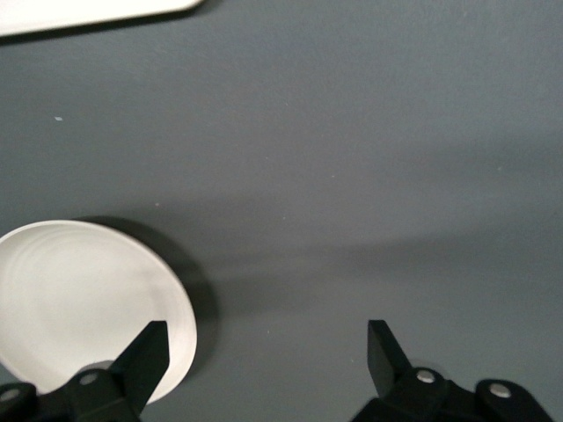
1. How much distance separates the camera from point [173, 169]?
~28.3 cm
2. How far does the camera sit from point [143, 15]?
~24.7 cm
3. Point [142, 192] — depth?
~29.1 cm
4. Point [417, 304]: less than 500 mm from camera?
yes
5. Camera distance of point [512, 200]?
~27.7 cm
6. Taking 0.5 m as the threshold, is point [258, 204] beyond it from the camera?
no
